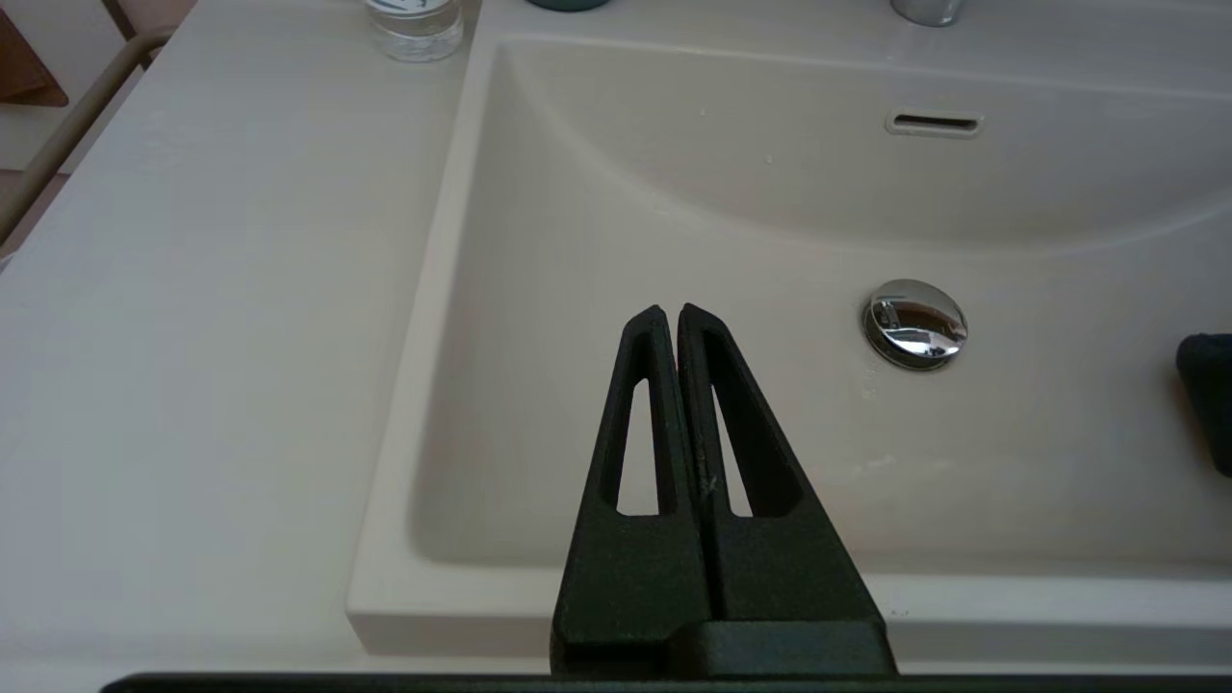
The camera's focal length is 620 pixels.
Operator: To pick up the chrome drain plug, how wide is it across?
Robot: 0.069 metres
